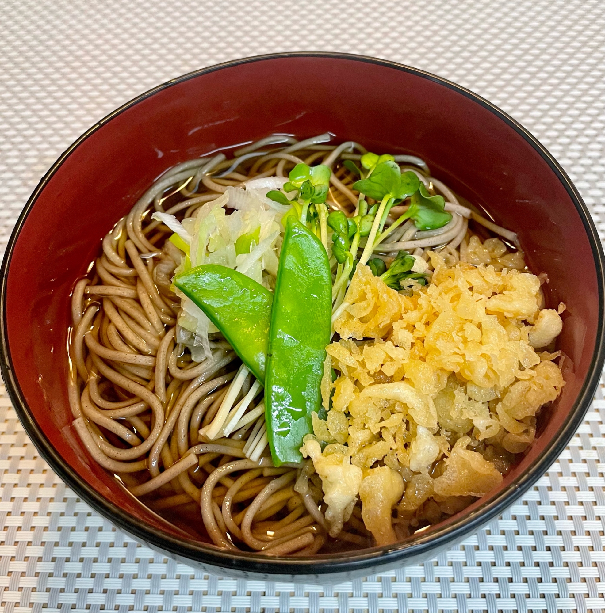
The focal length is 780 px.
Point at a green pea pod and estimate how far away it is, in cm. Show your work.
Pixel: (297, 342)
Opposite edges: (286, 461), (307, 230)
Apparent size = √((307 - 286)² + (461 - 230)²) = 232 px
Real size ≈ 6.1 cm
Distance = focal length · real size / apparent size = 780 · 6.1 / 232 = 20.5 cm
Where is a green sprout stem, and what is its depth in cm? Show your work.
Pixel: (373, 231)
Opposite edges: (362, 264), (387, 193)
Apparent size = √((387 - 362)² + (264 - 193)²) = 75 px
Real size ≈ 2.2 cm
Distance = focal length · real size / apparent size = 780 · 2.2 / 75 = 22.9 cm
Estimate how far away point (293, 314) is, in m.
0.21
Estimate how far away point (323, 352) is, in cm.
20.7
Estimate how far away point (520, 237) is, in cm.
23.9
